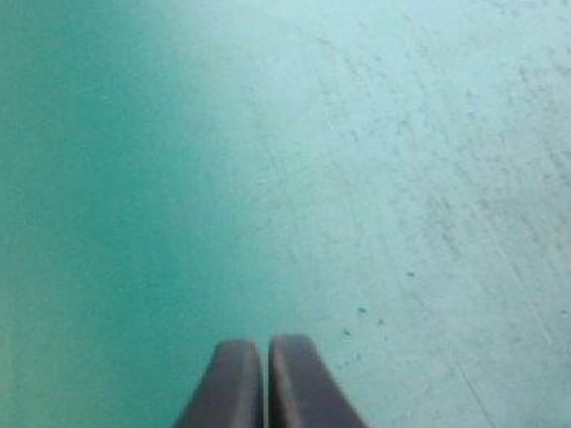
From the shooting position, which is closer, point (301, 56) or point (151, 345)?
point (151, 345)

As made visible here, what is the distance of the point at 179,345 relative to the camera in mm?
400

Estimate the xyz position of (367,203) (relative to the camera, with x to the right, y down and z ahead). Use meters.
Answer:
(0.043, -0.006, 0.427)

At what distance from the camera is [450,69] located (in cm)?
46.7

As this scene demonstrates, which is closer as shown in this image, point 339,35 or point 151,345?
point 151,345

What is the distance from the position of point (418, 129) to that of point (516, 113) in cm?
5.2

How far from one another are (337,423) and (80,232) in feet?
1.235

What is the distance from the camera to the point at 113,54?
0.522 meters

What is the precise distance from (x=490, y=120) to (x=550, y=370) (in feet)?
0.468

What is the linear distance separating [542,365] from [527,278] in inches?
1.70

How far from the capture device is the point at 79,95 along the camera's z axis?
1.663 feet

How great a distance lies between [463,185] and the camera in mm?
423

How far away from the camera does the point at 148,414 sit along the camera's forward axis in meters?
0.384

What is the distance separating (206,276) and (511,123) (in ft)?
0.598

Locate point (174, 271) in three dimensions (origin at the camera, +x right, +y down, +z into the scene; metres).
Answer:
(-0.059, 0.031, 0.424)

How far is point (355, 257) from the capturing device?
1.348 feet

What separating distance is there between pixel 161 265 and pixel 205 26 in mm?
177

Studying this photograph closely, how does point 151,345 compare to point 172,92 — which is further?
point 172,92

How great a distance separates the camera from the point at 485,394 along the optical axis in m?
0.363

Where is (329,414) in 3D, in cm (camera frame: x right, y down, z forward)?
(0.5, 2.3, 9.3)

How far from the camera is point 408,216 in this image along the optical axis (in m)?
0.419
